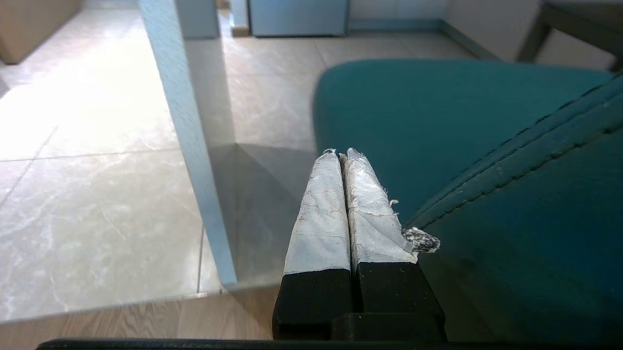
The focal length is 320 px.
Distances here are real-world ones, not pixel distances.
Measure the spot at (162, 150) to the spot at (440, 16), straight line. 2.18 m.
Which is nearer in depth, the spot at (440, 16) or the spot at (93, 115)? The spot at (93, 115).
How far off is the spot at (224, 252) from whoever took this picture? 0.73 m.
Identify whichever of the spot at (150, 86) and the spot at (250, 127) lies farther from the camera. The spot at (150, 86).
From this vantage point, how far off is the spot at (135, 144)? 1.24 m.
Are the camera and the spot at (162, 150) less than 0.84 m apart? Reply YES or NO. NO.
